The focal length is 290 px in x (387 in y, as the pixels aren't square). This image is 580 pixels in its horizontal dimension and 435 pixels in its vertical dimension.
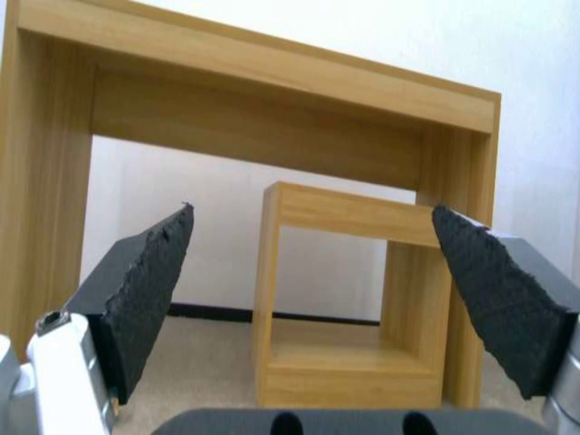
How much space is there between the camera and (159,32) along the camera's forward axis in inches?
29.15

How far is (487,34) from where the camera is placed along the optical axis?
1617 millimetres

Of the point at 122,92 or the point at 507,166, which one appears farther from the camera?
the point at 507,166

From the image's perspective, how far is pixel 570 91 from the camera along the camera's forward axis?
172.4 centimetres

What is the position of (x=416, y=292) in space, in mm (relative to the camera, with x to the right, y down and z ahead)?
(457, 200, 1036)

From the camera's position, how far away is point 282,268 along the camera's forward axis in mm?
1425

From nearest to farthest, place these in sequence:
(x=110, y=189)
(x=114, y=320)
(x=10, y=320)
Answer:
(x=114, y=320)
(x=10, y=320)
(x=110, y=189)

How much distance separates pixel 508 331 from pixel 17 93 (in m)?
0.964

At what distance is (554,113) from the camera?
170.5 cm

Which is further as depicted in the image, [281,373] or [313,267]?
[313,267]

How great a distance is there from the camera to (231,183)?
4.589 ft

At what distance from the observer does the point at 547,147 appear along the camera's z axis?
169.6 cm

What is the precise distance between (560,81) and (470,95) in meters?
1.380

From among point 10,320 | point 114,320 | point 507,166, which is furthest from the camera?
point 507,166

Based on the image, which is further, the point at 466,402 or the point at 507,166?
the point at 507,166

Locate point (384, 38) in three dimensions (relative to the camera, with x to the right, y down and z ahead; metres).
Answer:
(0.500, -0.709, 1.512)

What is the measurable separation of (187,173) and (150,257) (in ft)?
4.481

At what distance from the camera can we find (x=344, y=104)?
882 mm

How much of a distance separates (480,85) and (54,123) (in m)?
1.954

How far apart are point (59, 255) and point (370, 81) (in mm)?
1039

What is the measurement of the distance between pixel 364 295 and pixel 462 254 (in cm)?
145.7

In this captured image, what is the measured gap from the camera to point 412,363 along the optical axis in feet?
3.114

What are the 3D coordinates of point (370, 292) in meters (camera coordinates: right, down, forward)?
(0.418, 0.289, 1.502)
